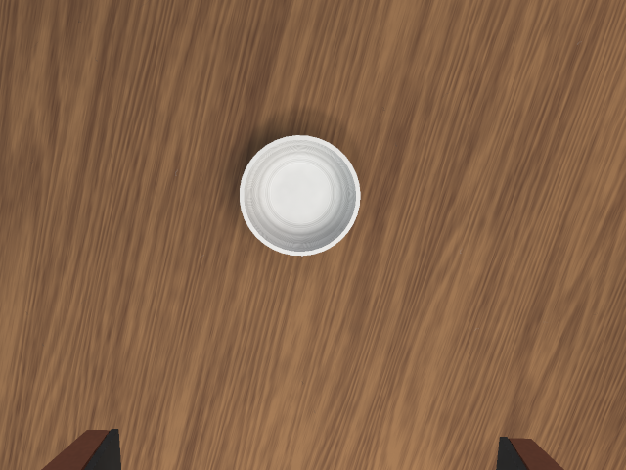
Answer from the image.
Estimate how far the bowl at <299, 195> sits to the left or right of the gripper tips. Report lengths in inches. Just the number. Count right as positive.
-0.4
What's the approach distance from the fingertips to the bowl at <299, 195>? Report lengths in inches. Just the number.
11.2
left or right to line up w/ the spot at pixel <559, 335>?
right
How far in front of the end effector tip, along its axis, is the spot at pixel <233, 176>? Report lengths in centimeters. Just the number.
28.7
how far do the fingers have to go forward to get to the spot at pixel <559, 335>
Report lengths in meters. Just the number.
0.289
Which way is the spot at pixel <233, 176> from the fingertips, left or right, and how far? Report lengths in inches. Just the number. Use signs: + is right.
-2.3
